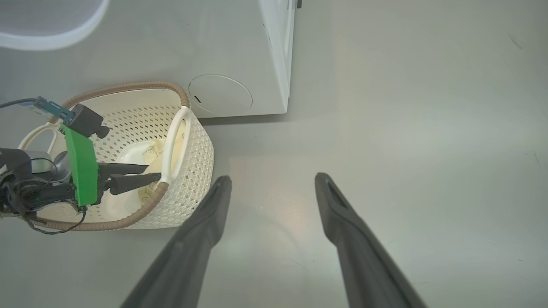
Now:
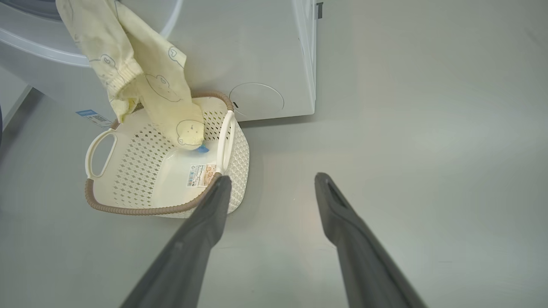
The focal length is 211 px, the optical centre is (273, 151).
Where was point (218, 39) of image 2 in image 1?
[166, 20]
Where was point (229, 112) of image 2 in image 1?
[183, 108]
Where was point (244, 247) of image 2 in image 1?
hidden
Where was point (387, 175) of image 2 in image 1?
[362, 182]
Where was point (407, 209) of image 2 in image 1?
[382, 221]
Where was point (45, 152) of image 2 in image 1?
out of view
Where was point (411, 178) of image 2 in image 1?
[387, 186]
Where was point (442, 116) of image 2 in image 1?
[421, 119]
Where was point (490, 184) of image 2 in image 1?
[468, 195]
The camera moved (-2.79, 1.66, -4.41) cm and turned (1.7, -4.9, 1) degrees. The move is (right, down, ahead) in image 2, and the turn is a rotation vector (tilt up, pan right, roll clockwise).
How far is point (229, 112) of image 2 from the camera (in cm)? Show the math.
Match in image 1: (183, 108)
Lens distortion: small
Corrected for the turn = (183, 108) rotated by (-1.7, 4.9, -1) degrees = (203, 117)
Parallax in x = 203 - 229 = -26 px
Pixels from centre = 203 - 273 = -70 px
Depth = (focal length * move right - pixels from centre * move ahead) / parallax = (211 * (-2.79) - (-70) * (-4.41)) / (-26) = (-588.69 - 308.7) / (-26) = -897.39 / (-26) = 34.5 cm
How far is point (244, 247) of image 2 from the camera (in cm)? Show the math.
Match in image 1: hidden, so can't triangulate
Estimated depth ≈ 38.7 cm
